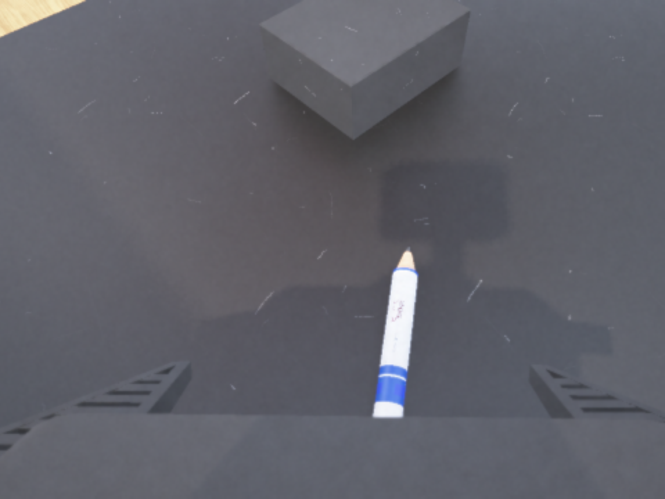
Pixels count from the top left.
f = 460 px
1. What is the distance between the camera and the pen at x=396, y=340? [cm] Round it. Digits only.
18
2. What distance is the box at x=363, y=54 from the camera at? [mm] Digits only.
237
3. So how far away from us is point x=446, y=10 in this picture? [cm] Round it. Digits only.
25
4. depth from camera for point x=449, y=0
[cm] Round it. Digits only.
26
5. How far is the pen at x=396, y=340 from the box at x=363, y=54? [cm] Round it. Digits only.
15
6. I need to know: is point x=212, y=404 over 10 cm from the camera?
Yes.
